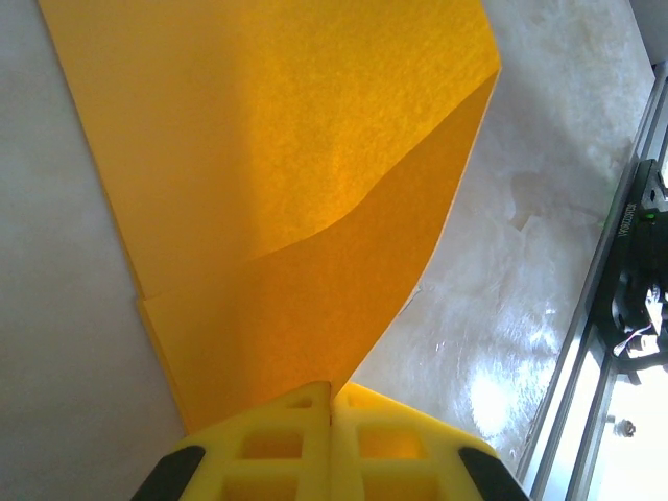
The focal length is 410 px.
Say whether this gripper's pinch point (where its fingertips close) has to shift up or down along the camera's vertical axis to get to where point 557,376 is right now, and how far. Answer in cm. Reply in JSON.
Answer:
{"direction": "down", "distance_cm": 2.9}

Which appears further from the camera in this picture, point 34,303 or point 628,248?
point 628,248

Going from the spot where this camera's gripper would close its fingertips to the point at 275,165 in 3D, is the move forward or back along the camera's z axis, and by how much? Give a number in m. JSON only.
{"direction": "forward", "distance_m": 0.022}

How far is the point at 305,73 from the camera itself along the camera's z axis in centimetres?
12.4

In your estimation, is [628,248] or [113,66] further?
[628,248]

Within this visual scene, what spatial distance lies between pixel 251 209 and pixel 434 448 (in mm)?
73

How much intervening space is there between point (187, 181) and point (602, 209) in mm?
289

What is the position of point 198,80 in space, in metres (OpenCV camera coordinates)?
(-0.034, -0.045, 0.107)

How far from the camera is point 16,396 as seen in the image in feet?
0.25

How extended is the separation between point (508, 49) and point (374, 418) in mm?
226

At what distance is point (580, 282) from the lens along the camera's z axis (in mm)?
243

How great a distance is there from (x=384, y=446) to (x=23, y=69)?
104 mm

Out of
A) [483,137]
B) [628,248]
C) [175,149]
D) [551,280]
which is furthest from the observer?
[628,248]

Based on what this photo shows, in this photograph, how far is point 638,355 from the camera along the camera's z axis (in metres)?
0.26

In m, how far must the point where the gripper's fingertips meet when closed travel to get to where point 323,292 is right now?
0.03

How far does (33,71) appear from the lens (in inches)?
3.35

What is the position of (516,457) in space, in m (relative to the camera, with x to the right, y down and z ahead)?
(0.082, 0.089, 0.177)

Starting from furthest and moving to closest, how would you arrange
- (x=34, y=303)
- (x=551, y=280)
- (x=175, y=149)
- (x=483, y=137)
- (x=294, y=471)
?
(x=551, y=280) → (x=483, y=137) → (x=175, y=149) → (x=34, y=303) → (x=294, y=471)

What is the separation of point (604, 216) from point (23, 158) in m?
0.33

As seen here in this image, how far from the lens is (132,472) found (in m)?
0.09

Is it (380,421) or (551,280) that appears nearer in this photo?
(380,421)

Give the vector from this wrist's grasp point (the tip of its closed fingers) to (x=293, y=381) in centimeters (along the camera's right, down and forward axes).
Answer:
(-0.9, -0.2, 0.9)

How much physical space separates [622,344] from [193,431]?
10.45 inches

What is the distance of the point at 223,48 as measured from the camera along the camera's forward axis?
0.11m

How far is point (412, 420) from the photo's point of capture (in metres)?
0.07

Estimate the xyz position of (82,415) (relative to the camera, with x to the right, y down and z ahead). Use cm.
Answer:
(-5.0, 3.3, 8.3)

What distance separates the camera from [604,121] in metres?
0.31
